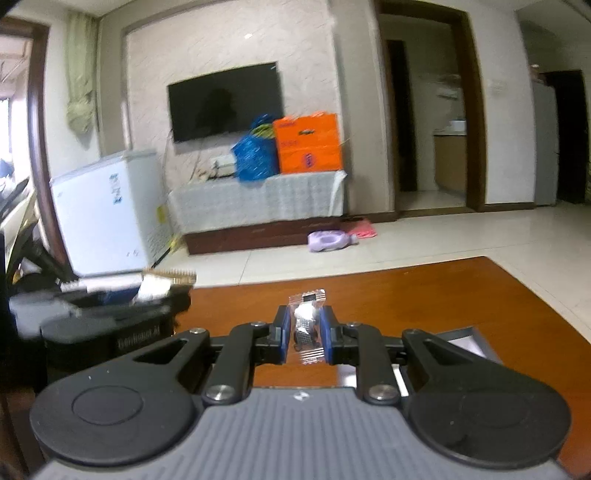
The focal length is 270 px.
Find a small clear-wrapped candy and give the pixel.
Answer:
[306, 321]

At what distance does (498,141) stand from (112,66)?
411.4 cm

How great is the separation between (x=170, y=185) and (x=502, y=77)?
12.025ft

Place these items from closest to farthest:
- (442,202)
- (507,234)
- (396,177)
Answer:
(507,234) → (396,177) → (442,202)

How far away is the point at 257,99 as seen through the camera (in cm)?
208.8

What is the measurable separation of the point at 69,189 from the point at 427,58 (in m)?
4.585

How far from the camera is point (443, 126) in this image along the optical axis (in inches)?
132.55

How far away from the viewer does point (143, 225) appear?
74.35 inches

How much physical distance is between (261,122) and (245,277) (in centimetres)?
121.7

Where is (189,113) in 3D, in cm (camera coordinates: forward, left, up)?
(210.5, 97.8, 117.4)

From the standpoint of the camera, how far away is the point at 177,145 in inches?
89.15

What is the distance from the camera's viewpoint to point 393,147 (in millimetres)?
2247

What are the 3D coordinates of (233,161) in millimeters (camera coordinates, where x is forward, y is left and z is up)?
(2329, 586, 751)

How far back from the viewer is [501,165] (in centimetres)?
228.5

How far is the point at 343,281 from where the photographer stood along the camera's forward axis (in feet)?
1.812

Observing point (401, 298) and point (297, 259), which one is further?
point (297, 259)

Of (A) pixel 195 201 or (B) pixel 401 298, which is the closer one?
(B) pixel 401 298

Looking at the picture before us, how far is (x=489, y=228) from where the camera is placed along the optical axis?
204.0cm
